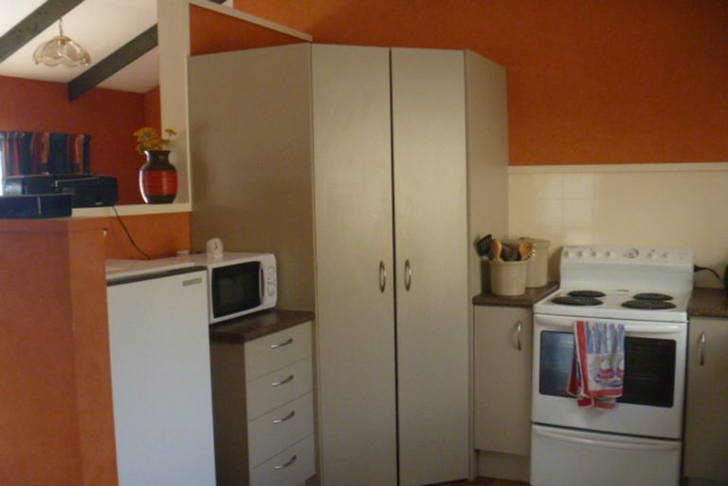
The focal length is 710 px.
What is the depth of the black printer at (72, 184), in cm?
279.1
